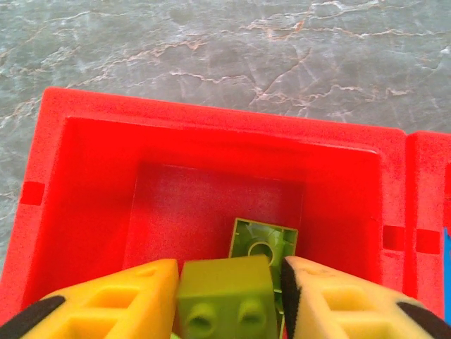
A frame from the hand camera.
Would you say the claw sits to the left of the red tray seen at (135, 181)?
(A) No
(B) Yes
A

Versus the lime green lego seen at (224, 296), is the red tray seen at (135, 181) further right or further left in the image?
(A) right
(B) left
B

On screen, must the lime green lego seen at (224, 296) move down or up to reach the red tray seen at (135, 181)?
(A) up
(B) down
A

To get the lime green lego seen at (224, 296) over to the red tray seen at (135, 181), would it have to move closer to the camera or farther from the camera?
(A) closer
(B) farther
B

